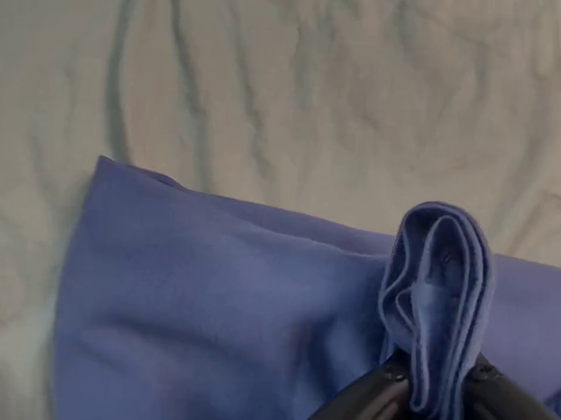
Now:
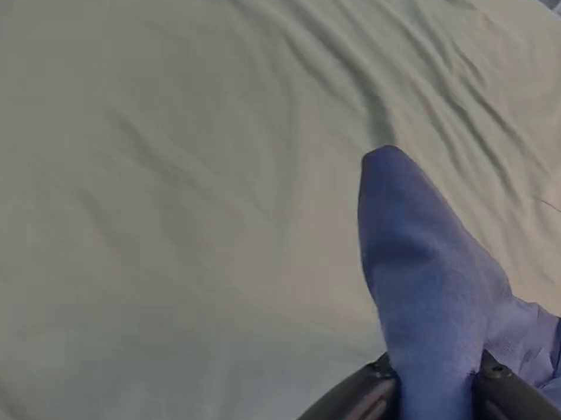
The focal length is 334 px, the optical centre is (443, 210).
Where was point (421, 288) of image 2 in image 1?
moved
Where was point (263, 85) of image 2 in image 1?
out of view
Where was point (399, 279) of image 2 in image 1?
moved
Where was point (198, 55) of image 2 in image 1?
out of view
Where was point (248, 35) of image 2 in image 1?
out of view
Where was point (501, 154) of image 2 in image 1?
out of view
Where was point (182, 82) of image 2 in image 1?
out of view
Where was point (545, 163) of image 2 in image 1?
out of view
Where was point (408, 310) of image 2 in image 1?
moved
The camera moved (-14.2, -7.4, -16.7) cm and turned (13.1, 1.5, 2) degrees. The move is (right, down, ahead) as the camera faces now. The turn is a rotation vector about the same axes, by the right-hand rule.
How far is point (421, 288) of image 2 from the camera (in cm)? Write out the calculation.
In image 1: it moved, so can't triangulate
Depth by eye ≈ 10.1 cm
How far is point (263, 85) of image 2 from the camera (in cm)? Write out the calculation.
In image 1: out of view, so can't triangulate
Depth by eye ≈ 25.4 cm
